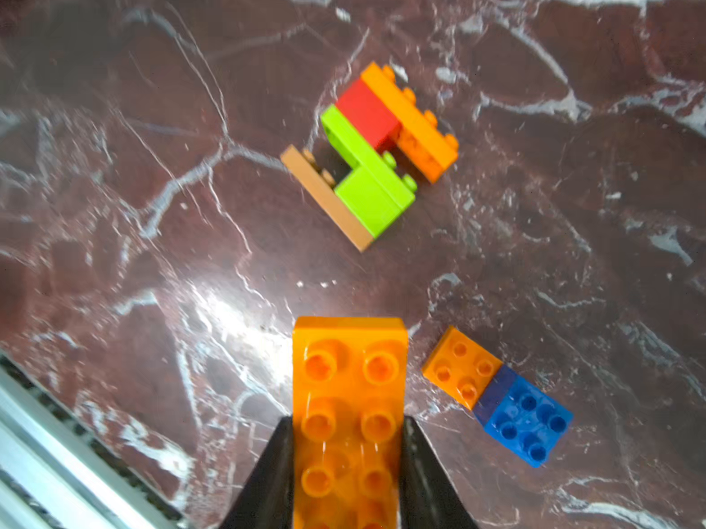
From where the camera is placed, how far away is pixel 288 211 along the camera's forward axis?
0.192 meters

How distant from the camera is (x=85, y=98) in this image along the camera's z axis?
0.199 meters

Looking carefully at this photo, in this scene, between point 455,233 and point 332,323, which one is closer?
point 332,323

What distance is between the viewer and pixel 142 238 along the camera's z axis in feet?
0.649

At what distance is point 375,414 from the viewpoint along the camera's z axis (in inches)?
3.21

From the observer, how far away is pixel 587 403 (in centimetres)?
18.2

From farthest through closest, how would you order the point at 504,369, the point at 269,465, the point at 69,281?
the point at 69,281 → the point at 504,369 → the point at 269,465

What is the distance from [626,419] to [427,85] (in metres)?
0.217

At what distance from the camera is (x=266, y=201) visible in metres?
0.192

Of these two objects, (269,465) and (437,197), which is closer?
(269,465)

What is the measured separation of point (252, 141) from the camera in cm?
19.2

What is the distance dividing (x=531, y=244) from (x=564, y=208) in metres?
0.027

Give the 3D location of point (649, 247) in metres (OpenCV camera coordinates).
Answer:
(0.170, -0.010, 0.179)

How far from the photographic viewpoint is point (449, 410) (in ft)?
0.615

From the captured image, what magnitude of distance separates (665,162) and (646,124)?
0.023 metres

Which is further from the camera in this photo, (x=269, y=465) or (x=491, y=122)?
(x=491, y=122)

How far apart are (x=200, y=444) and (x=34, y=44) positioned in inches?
11.03

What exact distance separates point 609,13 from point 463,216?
0.137 meters

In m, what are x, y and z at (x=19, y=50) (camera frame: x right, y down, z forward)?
(-0.234, -0.140, 0.202)

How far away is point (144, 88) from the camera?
0.196 metres

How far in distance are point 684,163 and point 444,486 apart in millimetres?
224

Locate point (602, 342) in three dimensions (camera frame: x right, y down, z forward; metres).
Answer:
(0.145, 0.042, 0.181)

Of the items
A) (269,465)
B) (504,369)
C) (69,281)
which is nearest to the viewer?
(269,465)
